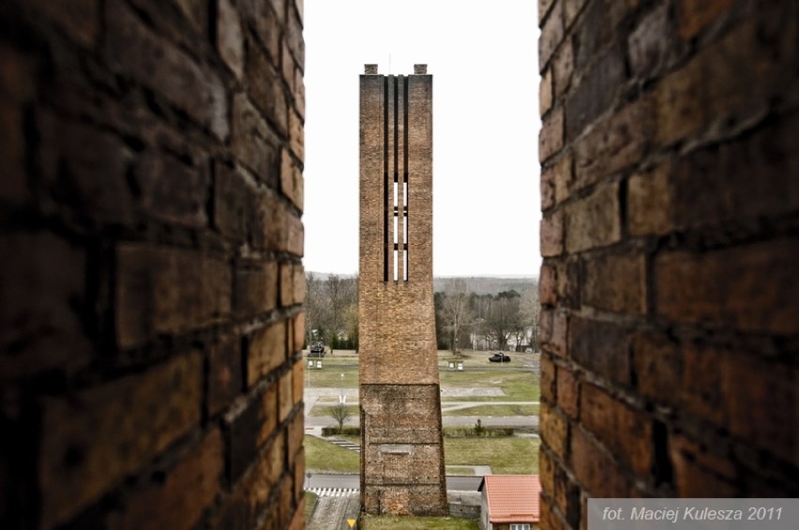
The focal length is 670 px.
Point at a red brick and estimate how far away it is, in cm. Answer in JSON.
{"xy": [113, 432], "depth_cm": 56.1}
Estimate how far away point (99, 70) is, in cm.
55.9
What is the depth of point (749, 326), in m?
0.569
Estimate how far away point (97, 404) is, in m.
0.558
